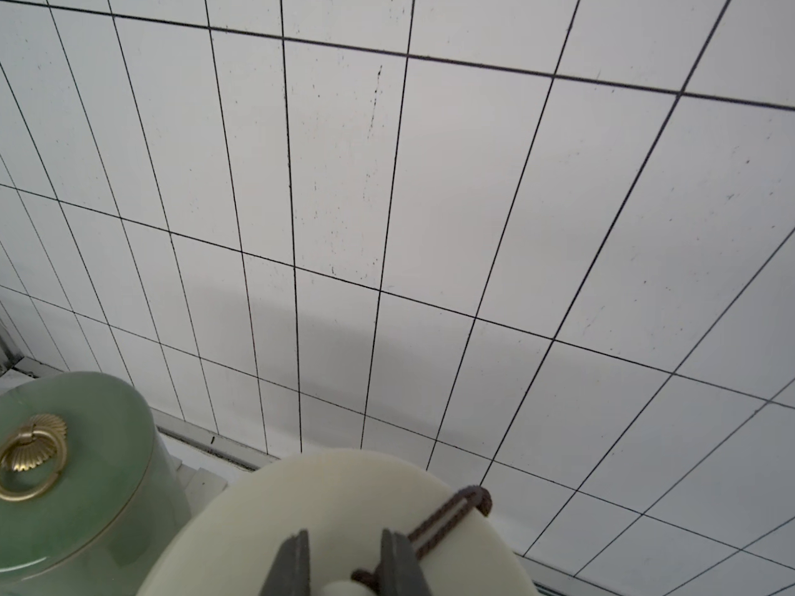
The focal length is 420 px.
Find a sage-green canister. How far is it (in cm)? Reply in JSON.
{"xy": [51, 503], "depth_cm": 14.1}
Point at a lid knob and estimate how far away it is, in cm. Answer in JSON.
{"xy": [34, 444], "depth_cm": 14.8}
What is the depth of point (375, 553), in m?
0.092
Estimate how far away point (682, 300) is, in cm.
25.8
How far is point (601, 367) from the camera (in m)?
0.308
